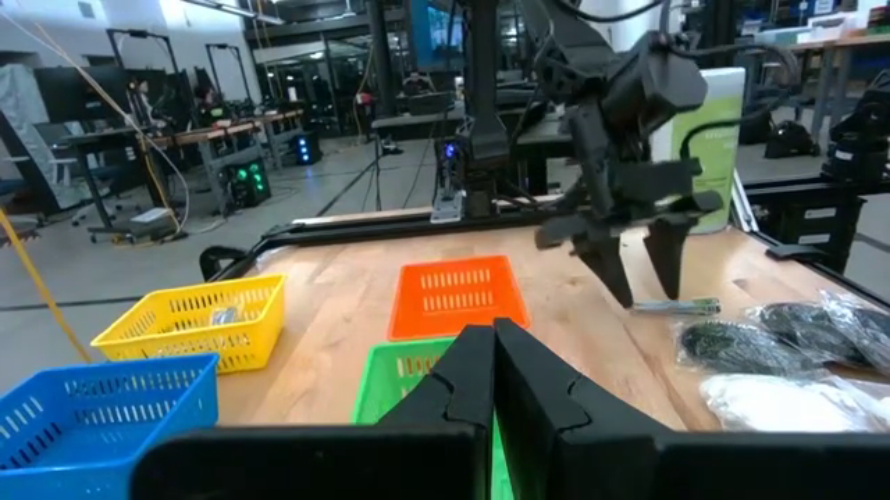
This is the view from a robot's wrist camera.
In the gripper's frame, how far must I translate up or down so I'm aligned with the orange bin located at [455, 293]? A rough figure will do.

15 centimeters down

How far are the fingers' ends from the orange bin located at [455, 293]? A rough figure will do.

approx 38 centimeters

